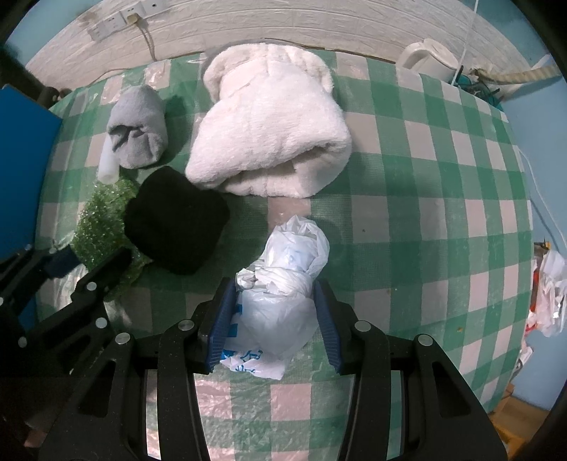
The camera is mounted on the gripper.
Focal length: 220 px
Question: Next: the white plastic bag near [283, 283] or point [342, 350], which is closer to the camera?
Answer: point [342, 350]

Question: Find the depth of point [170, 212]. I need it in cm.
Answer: 11.2 cm

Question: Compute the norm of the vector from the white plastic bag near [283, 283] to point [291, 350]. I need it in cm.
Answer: 3.6 cm

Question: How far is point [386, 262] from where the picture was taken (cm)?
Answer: 14.2 cm

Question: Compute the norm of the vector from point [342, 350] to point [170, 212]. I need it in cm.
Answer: 10.7 cm

